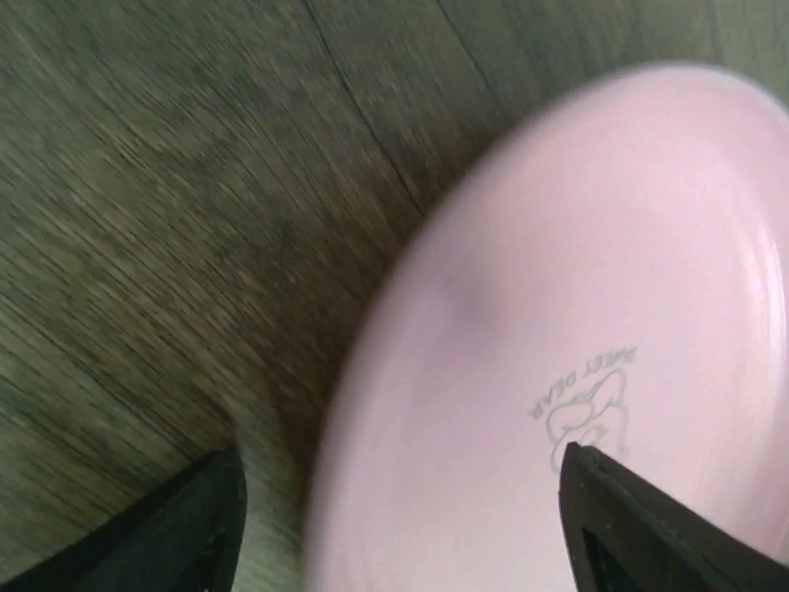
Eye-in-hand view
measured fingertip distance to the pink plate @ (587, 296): 7.8cm
